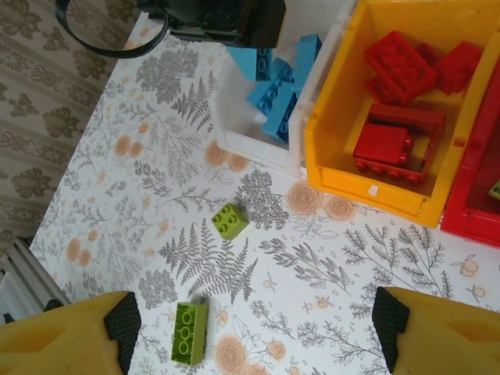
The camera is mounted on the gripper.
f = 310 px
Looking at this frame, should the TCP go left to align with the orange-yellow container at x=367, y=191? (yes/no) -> no
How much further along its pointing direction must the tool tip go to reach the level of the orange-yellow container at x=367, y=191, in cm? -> Estimated 17.3 centimeters.
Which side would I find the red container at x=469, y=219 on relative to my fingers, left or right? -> Right, no doubt.
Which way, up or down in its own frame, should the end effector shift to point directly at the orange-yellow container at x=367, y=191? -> The gripper should go down.
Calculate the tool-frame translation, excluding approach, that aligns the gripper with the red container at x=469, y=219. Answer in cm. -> You'd move 15.9 centimeters to the right and 4.3 centimeters down.
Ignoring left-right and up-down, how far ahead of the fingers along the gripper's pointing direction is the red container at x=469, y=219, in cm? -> I'd say 12.1 centimeters.
